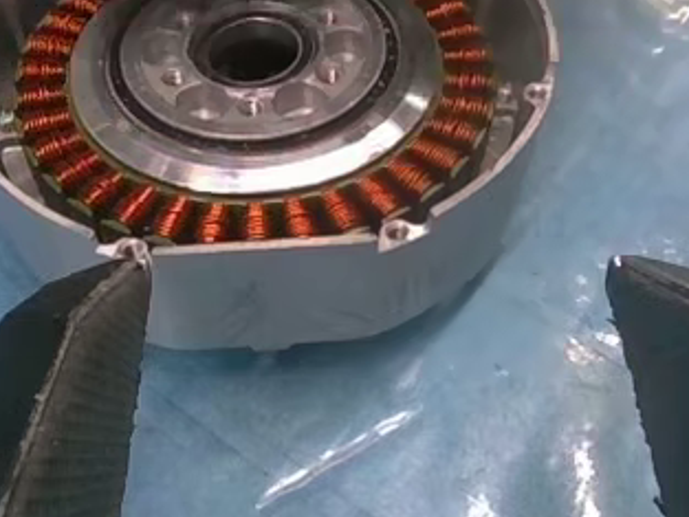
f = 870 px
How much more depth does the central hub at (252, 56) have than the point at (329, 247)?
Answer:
3.4 centimetres.
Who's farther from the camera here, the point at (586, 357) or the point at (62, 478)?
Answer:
The point at (586, 357).
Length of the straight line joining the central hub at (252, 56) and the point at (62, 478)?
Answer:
8.9 centimetres.
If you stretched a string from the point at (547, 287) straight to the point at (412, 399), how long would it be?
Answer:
3.1 centimetres.
